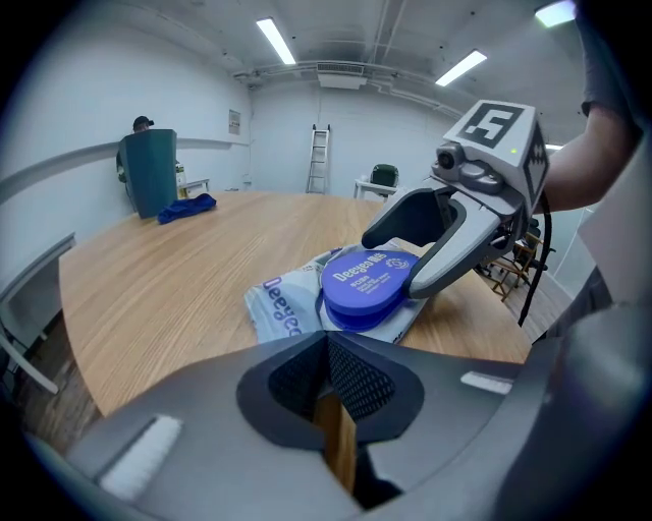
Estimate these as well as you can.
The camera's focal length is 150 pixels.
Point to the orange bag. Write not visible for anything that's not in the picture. not visible
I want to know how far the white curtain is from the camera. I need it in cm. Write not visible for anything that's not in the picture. not visible
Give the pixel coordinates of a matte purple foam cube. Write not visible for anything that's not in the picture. not visible
